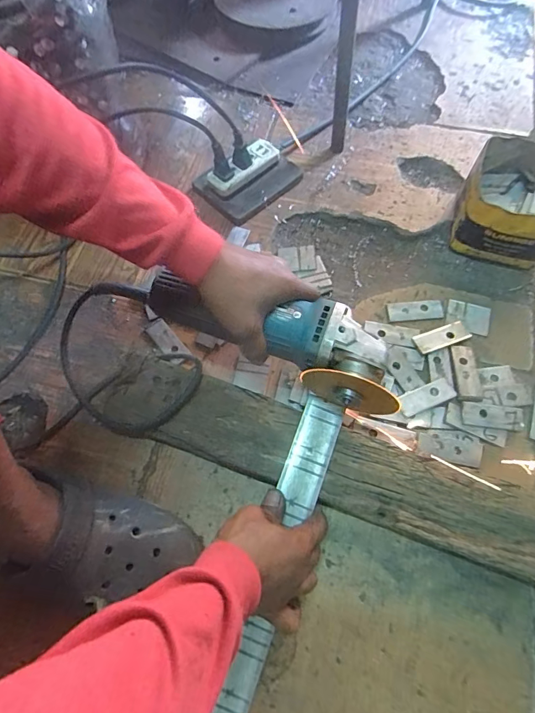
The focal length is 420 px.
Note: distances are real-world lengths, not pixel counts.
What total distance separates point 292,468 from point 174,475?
5.23 inches

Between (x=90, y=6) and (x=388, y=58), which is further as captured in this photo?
(x=388, y=58)

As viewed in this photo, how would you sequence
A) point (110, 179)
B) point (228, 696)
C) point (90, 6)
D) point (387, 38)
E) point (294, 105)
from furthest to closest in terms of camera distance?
point (387, 38)
point (294, 105)
point (90, 6)
point (228, 696)
point (110, 179)

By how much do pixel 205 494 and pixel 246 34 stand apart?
0.77 meters

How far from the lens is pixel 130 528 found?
38.7 cm

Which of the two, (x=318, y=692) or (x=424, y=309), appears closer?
(x=318, y=692)

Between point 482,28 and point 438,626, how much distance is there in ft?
3.12

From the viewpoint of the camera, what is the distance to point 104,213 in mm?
321

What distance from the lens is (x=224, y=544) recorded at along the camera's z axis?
0.32 metres

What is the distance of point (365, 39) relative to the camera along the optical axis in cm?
77.9

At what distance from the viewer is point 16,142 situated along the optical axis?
28.4cm

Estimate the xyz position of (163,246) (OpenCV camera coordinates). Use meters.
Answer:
(-0.083, -0.088, 0.338)

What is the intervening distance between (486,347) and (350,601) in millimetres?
322

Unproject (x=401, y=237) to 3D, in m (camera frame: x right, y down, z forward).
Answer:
(0.184, -0.164, 0.580)

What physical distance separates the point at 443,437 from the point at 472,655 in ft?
0.64

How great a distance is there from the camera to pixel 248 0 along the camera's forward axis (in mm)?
755

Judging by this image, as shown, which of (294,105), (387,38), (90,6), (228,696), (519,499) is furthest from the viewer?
(387,38)

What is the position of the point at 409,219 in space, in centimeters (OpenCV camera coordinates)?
(19.7, -19.0, 58.6)

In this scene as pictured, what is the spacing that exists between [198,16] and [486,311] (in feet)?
2.37

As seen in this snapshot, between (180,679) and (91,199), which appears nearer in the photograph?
(180,679)

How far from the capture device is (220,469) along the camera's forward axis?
0.46 metres

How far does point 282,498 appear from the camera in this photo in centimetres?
40.0

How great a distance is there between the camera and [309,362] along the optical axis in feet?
1.27
